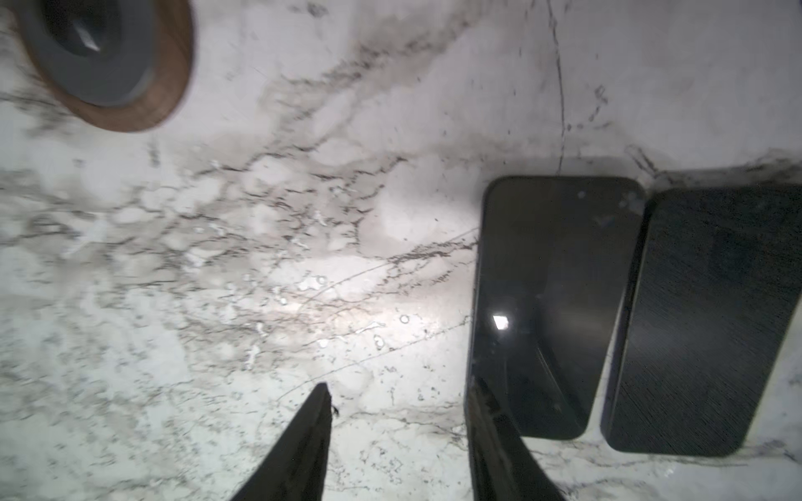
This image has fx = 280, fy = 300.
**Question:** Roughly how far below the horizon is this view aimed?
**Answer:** 71°.

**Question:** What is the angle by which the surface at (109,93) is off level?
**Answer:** 14°.

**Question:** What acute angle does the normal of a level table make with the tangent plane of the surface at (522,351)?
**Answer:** 90°.

